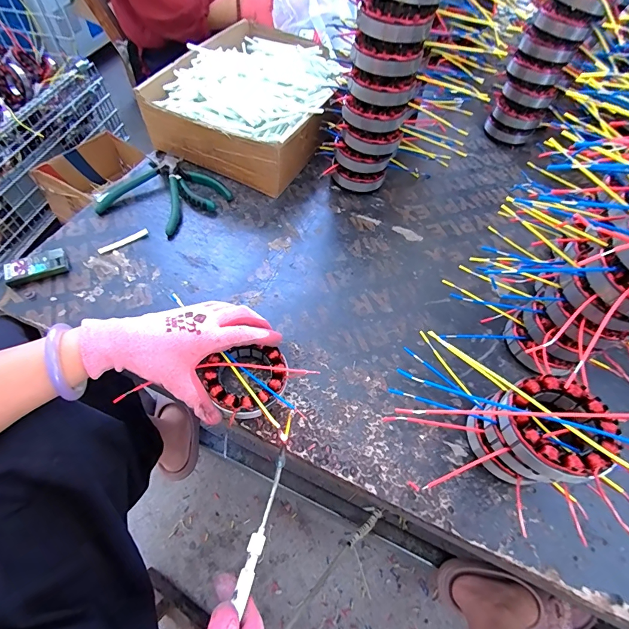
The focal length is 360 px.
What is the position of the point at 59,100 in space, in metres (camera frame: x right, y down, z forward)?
(-0.763, -0.640, 1.079)

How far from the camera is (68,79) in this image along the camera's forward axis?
3.543ft

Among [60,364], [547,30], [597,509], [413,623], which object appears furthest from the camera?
[413,623]

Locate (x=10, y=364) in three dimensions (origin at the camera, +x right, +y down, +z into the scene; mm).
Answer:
(-254, 42, 296)

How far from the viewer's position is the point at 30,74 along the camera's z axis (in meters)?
1.055

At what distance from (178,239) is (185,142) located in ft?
0.542

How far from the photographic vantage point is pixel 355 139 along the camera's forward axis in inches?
20.57

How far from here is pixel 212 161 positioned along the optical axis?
551 mm

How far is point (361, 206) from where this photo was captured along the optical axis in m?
0.573

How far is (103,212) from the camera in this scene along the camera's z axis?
0.513 metres

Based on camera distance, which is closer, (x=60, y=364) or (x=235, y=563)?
(x=60, y=364)

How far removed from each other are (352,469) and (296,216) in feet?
1.189

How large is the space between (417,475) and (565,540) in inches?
5.67

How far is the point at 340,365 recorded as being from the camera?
419 mm

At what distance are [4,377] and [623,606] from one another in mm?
561

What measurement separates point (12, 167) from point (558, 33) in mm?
1271

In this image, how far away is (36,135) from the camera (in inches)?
39.81

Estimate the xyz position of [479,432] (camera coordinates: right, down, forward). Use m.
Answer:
(0.163, 0.117, 0.356)

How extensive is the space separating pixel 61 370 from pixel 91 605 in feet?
0.796

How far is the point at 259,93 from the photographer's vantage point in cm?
53.6

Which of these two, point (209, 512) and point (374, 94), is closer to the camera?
point (374, 94)

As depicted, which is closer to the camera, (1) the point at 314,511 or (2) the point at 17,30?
(1) the point at 314,511

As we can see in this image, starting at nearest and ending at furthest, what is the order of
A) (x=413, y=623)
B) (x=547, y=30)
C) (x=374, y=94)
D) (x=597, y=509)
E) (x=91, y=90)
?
(x=597, y=509)
(x=374, y=94)
(x=547, y=30)
(x=413, y=623)
(x=91, y=90)
